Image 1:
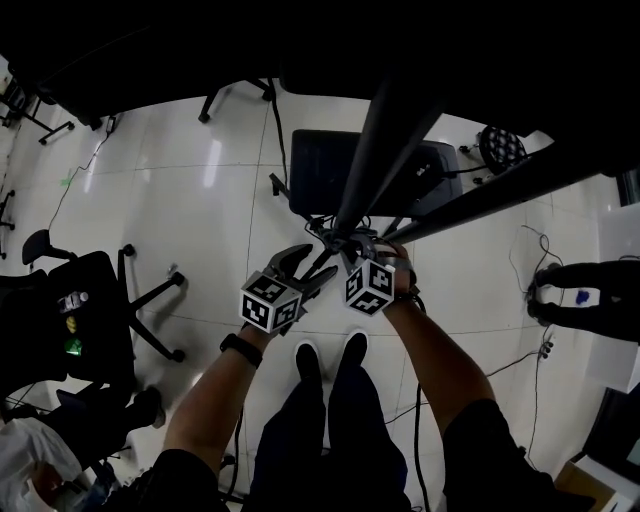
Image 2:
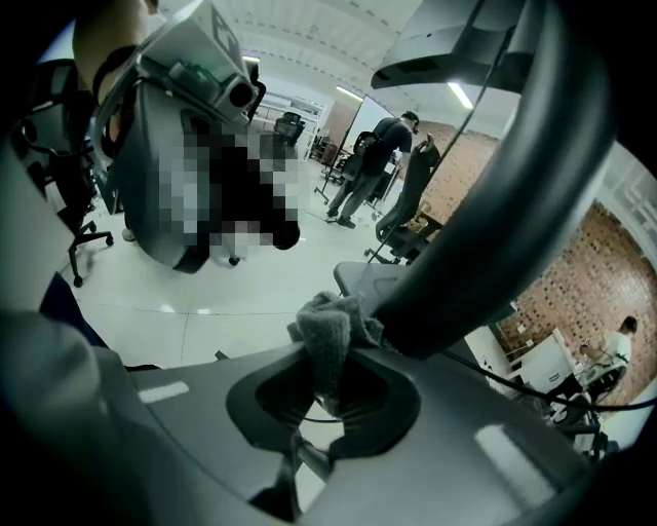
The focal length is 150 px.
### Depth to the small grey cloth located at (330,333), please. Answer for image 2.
8.2 centimeters

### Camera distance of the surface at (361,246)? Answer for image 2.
178.0 centimeters

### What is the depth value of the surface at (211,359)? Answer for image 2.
48.3 centimeters

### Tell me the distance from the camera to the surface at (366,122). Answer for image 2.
187.5 centimeters

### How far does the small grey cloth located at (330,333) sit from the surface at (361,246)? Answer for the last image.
175.3 centimeters

